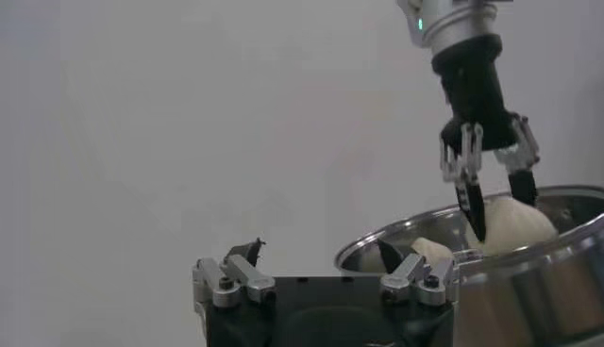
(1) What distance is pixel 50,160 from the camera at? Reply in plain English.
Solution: Measured from the camera, pixel 50,160 is 58.5 cm away.
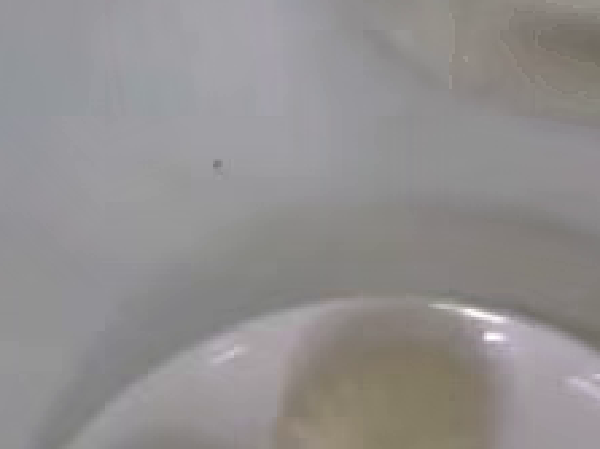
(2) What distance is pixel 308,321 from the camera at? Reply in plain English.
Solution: Measured from the camera, pixel 308,321 is 33.1 cm away.
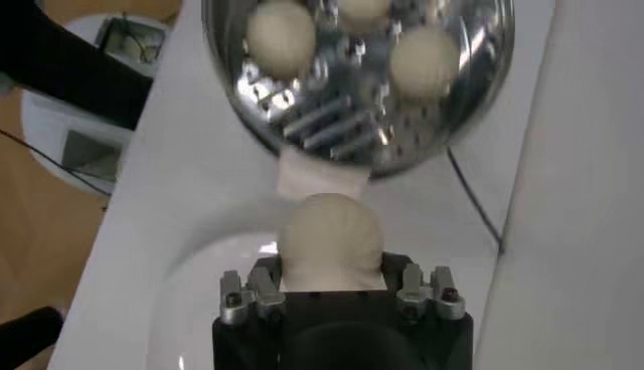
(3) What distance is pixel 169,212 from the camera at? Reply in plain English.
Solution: Measured from the camera, pixel 169,212 is 49.2 cm away.
